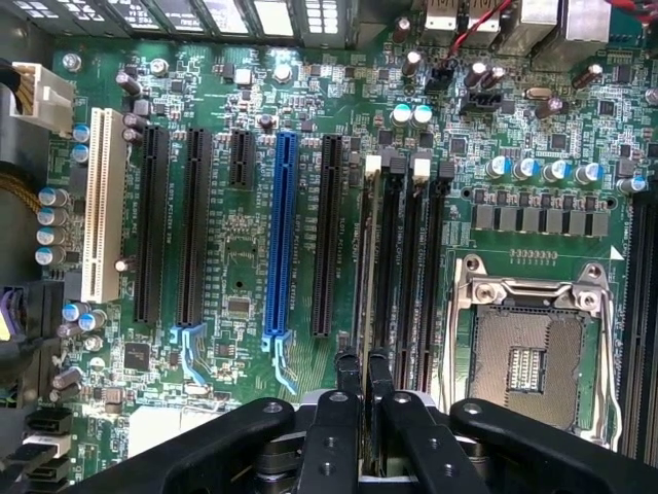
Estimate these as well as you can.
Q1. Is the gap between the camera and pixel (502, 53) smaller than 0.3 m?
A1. Yes

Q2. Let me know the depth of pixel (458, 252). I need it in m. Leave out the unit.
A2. 0.187

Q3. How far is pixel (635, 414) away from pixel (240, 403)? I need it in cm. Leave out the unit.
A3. 18.4

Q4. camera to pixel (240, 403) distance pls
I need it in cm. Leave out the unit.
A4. 19.2

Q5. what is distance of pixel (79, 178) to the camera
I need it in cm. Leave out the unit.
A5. 18.8

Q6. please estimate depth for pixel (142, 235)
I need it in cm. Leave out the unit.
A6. 18.3

